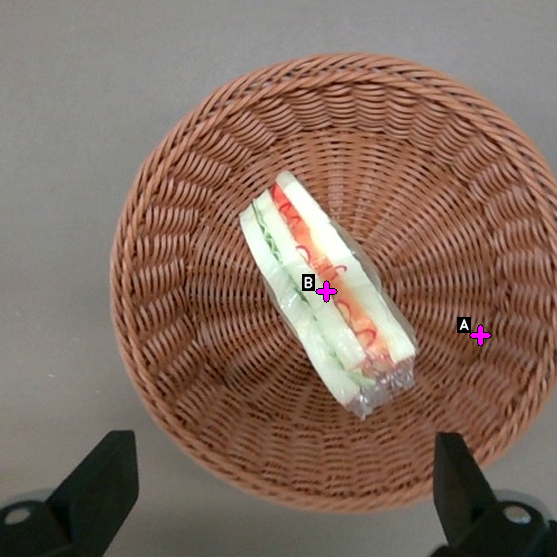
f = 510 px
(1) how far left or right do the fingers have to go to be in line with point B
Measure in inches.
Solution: The left-right offset of point B with respect to the end effector is 0.5 inches right.
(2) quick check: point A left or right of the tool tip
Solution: Aligning the TCP with point A requires a shift to the right.
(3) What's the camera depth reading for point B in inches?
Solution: Point B sits 10.6 inches from the camera.
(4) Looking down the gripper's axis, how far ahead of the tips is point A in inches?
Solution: Depth-wise, along the approach, point A lies in front of the fingers by 7.8 inches.
